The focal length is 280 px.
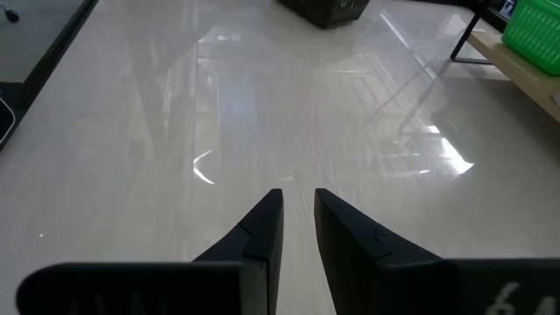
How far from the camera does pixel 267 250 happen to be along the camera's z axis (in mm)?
63

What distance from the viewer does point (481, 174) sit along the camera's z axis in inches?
11.21

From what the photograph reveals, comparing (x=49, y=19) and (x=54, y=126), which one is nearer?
(x=54, y=126)

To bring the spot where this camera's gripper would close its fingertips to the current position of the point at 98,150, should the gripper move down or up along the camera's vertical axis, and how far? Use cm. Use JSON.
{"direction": "up", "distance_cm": 2.6}

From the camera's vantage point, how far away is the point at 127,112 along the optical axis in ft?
0.876

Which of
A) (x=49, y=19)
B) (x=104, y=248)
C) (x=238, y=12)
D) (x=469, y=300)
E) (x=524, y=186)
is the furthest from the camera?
(x=238, y=12)

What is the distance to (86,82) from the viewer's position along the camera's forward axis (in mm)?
286

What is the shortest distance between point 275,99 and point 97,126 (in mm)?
171

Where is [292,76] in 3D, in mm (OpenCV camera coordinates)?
(16, -100, 347)

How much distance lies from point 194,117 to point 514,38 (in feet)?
1.447

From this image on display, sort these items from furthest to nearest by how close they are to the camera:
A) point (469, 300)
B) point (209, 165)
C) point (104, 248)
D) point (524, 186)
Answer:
point (524, 186), point (209, 165), point (104, 248), point (469, 300)

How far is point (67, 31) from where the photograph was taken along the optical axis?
340mm

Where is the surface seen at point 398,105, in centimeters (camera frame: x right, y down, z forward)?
(14.2, -6.5, 34.2)

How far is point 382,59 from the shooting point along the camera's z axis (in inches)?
16.18

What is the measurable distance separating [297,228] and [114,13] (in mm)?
384

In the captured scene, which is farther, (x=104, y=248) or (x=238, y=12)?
(x=238, y=12)

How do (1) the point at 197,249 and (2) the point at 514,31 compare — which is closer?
(1) the point at 197,249

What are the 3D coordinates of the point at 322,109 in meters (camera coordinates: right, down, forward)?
(0.047, -0.054, 0.313)

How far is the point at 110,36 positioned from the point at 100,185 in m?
0.228

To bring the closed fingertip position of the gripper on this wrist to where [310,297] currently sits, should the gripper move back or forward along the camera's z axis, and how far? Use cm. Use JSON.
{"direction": "forward", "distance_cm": 7.5}

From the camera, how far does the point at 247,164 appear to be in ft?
0.814

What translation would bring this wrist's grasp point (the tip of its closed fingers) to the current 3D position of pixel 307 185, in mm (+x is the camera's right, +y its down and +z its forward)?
(13, 4, 134)

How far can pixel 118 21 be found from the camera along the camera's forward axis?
372 mm

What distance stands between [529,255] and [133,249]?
0.303 m

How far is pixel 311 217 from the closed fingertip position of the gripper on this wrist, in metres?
0.118

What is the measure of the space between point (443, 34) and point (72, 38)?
1.869 feet

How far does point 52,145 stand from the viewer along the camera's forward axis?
0.230m
